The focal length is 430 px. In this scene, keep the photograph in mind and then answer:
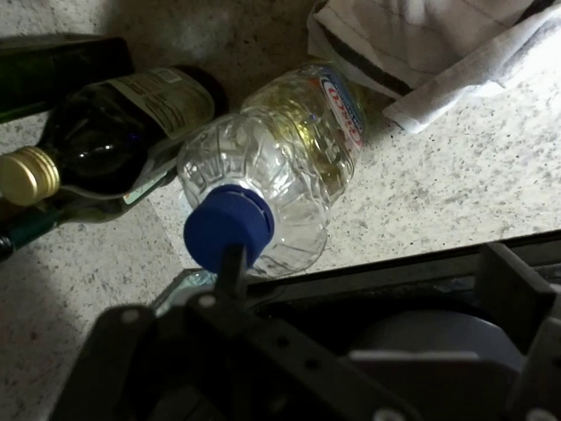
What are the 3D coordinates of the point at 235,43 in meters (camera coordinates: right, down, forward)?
(-0.047, -0.173, 0.443)

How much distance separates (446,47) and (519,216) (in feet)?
0.625

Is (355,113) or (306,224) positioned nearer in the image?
(306,224)

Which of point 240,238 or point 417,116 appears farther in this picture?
point 417,116

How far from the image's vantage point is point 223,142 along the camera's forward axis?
224 mm

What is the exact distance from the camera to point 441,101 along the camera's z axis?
0.359 meters

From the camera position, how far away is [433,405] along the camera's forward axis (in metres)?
0.083

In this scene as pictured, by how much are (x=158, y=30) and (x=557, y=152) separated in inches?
16.42

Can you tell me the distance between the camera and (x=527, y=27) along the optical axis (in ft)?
1.003

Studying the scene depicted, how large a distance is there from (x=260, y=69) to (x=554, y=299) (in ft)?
1.254

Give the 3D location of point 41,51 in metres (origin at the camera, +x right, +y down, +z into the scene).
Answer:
(-0.213, -0.142, 0.382)

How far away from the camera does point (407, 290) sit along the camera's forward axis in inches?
17.44

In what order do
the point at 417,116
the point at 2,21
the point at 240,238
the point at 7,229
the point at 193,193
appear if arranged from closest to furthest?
1. the point at 240,238
2. the point at 193,193
3. the point at 7,229
4. the point at 417,116
5. the point at 2,21

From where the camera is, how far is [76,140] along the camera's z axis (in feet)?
1.007

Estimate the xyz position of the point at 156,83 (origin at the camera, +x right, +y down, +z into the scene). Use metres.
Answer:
(-0.110, -0.112, 0.378)

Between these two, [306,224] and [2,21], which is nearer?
[306,224]

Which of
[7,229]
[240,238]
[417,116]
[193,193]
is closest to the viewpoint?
[240,238]

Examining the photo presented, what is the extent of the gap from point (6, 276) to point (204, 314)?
13.79 inches

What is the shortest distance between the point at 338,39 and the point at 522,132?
0.627 ft

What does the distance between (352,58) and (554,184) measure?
22.6cm

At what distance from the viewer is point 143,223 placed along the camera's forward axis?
53.9cm

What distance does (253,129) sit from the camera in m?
0.224

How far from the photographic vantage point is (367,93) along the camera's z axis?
42.5cm
